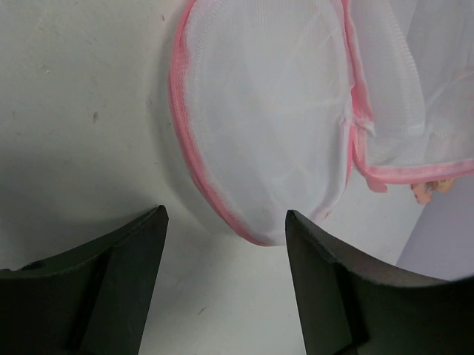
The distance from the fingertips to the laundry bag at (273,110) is 8.1 cm.
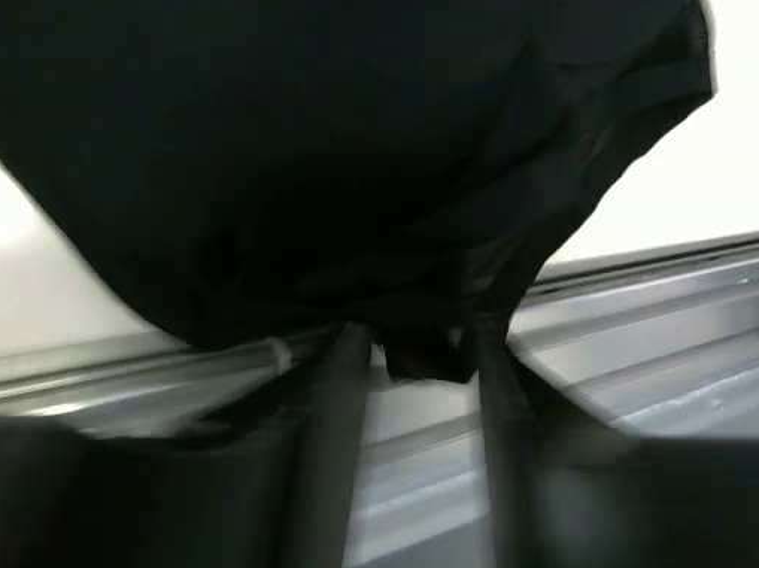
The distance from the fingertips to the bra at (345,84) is 7.1 cm.
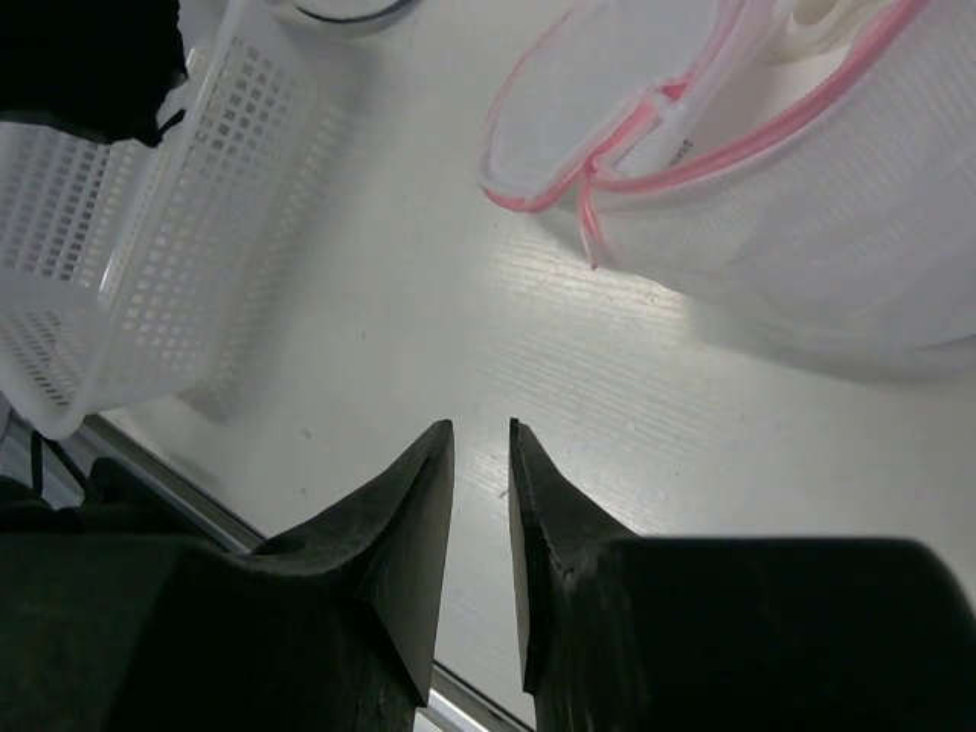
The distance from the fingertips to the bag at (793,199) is 10.8 cm.
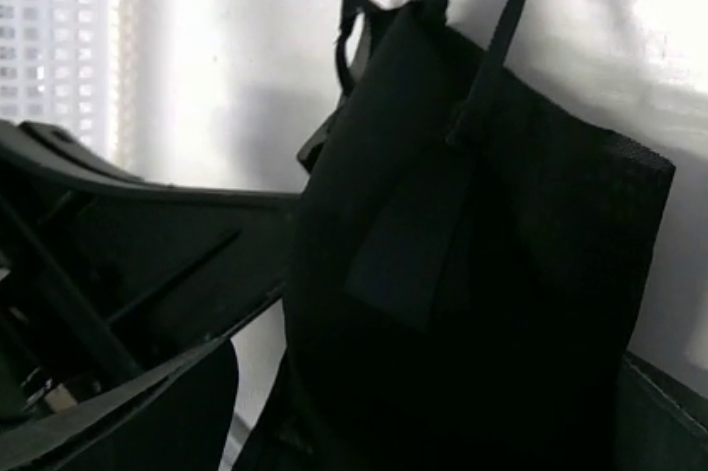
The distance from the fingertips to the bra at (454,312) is 1.6 cm.
